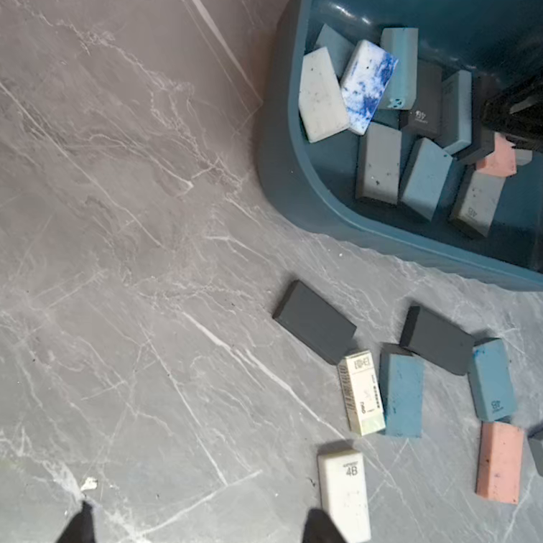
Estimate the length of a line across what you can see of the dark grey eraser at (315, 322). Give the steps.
Real size ≈ 4.8 cm
Edges: (284, 297), (349, 350)
Size in the image = √((349 − 284)² + (350 − 297)²) = 84 px
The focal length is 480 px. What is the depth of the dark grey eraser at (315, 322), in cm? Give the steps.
Distance = focal length × real size / size in the image = 480 × 4.8 / 84 = 27.4 cm
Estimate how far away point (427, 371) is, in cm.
30.1
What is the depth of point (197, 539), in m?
0.247
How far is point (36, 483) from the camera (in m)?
0.228
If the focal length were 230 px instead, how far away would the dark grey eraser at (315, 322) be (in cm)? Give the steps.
Distance = focal length × real size / size in the image = 230 × 4.8 / 84 = 13.1 cm
